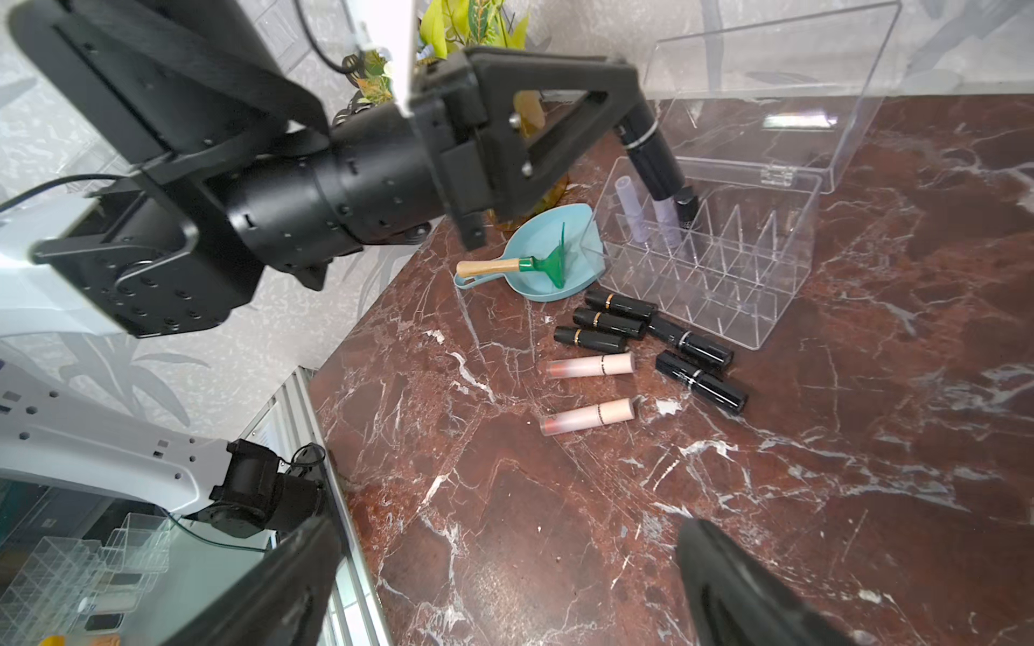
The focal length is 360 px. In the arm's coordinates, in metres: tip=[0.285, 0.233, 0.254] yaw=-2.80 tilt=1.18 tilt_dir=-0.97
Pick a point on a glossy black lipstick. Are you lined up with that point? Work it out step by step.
Glossy black lipstick: at (655, 162)
Spot straight below the gripper: (681, 588)
Error right in the picture ≈ 0.067 m, ignoring height (the point only appears left of the landing spot because of the viewpoint)
Error up in the picture ≈ 0.174 m
Picture right, in the arm's axes = (cos(yaw), sin(yaw)) = (cos(-2.80), sin(-2.80)) = (-0.942, -0.335)
Picture up, in the arm's axes = (-sin(yaw), cos(yaw)) = (0.335, -0.942)
Move = error right × picture right + error up × picture up = 0.067 × (-0.942, -0.335) + 0.174 × (0.335, -0.942) = (-0.005, -0.186) m
New position = tip + move = (0.285, 0.233) + (-0.005, -0.186) = (0.280, 0.047) m
Length of the move = √((-0.005)² + (-0.186)²) = 0.186 m
Lined up (within 0.02 m)? 0.186 ≥ 0.02, so no
